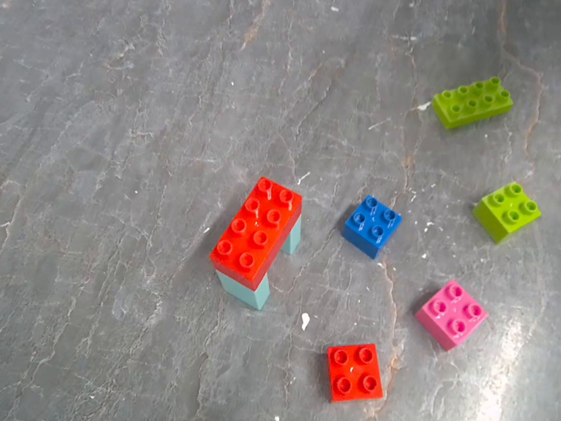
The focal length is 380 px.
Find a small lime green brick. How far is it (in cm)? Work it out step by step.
Position in the image: (506, 209)
Opposite edges: (494, 192), (517, 229)
Apparent size = √((517 - 494)² + (229 - 192)²) = 44 px
Real size ≈ 3.1 cm
Depth = focal length · real size / apparent size = 380 · 3.1 / 44 = 26.8 cm
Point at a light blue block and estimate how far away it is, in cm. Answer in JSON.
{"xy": [252, 298], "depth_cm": 26.0}
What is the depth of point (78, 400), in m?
0.254
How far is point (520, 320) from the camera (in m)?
0.270
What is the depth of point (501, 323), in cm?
26.9
